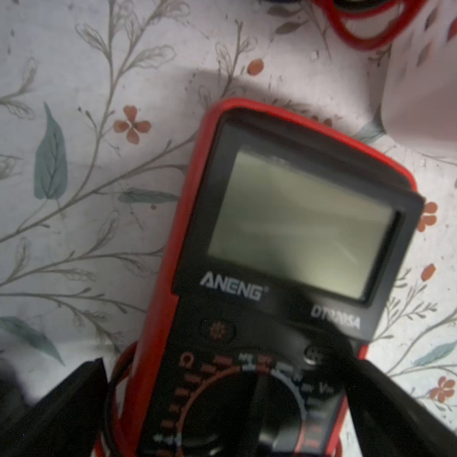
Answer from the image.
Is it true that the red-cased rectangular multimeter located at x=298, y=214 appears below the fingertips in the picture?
no
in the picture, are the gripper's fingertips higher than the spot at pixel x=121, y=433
yes
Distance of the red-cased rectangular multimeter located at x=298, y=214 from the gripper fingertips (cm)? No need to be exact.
6 centimetres
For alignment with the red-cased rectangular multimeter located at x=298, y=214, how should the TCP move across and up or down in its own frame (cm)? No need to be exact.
right 3 centimetres, then up 5 centimetres
